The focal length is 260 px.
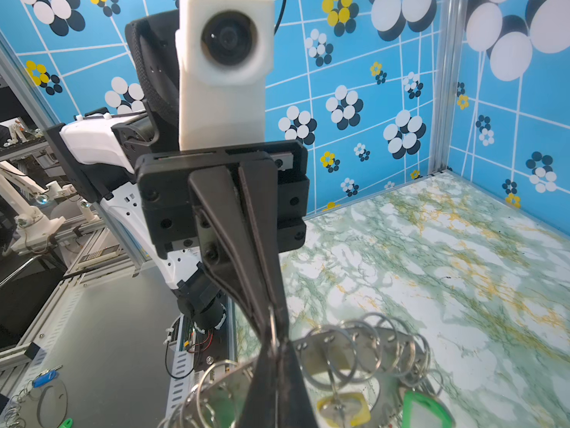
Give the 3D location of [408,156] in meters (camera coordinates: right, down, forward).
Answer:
(0.400, -0.176, 0.853)

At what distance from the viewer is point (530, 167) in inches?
24.23

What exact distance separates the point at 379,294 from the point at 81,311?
77.3 centimetres

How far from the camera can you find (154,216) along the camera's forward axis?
0.447 ft

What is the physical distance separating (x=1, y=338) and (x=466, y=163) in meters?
2.044

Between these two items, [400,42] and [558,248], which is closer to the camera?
[558,248]

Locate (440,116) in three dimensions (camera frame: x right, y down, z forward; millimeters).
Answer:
(462, -275, 789)

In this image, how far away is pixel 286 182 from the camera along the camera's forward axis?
16.7 centimetres

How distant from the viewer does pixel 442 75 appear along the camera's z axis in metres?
0.728

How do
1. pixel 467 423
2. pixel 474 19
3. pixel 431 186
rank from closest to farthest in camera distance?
pixel 467 423 → pixel 474 19 → pixel 431 186

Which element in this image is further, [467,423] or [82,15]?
[82,15]

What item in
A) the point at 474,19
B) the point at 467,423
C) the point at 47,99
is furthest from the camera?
the point at 474,19

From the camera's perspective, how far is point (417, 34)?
2.221 feet

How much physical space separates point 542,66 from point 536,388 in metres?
0.555

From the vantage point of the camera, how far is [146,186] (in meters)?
0.126

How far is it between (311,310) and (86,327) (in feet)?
1.902

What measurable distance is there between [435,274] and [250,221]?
551 millimetres

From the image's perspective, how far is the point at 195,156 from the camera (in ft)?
0.455

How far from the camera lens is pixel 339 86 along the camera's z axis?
0.697 m

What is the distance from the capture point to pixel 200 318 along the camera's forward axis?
1.730ft

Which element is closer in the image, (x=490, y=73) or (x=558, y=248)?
(x=558, y=248)

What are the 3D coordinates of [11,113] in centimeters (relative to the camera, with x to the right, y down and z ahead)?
(-73.3, -25.3, 65.1)

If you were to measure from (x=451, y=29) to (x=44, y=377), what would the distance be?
1.236 m
